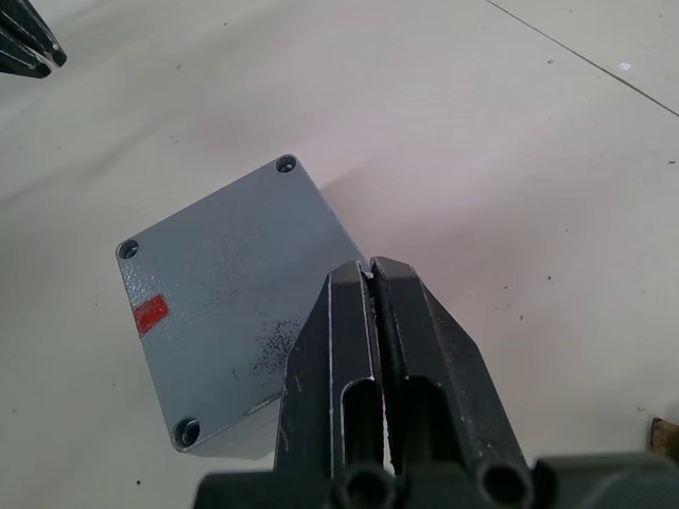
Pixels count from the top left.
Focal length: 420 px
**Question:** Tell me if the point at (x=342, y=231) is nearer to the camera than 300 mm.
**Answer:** yep

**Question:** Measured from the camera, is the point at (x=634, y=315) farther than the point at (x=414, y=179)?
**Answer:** nope

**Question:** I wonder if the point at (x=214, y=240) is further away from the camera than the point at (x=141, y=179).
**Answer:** nope

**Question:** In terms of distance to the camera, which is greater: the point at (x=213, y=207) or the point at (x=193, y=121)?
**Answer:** the point at (x=193, y=121)

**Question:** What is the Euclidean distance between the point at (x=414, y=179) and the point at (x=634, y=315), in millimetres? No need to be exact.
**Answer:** 101 mm

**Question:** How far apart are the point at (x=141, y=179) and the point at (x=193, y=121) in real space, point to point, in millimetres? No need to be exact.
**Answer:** 46 mm

